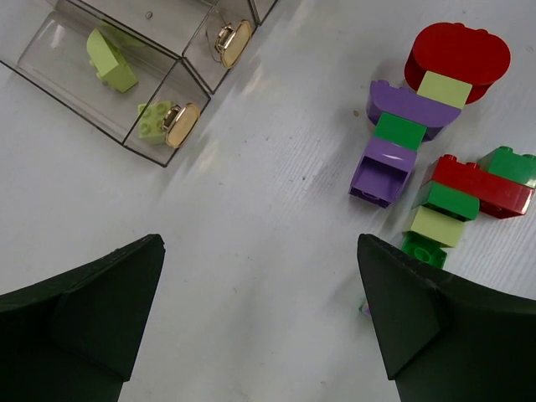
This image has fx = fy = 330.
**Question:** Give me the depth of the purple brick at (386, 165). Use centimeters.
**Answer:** Maybe 20.9 cm.

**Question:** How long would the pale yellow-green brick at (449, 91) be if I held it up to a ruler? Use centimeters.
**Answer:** It's 3.2 cm long.

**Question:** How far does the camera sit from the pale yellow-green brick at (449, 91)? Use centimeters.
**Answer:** That's 22.2 cm.

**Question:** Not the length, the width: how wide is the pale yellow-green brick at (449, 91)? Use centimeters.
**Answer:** Roughly 1.8 cm.

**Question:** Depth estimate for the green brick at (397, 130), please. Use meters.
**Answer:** I'd say 0.224 m.

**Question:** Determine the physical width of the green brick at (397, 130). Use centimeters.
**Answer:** 1.8 cm or so.

